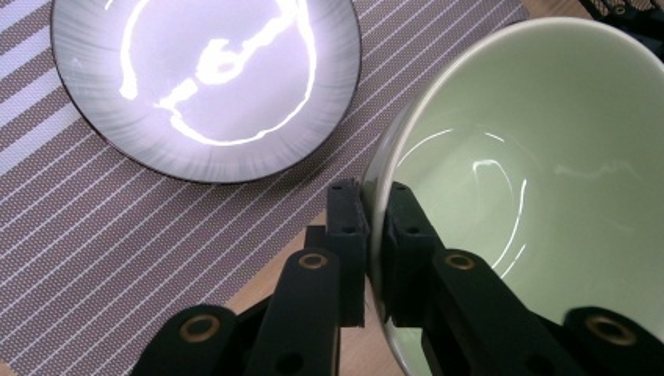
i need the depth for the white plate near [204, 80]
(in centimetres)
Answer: 22.8
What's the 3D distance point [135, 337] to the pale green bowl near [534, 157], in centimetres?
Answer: 25.9
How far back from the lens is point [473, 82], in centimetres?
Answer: 13.9
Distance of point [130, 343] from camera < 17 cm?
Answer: no
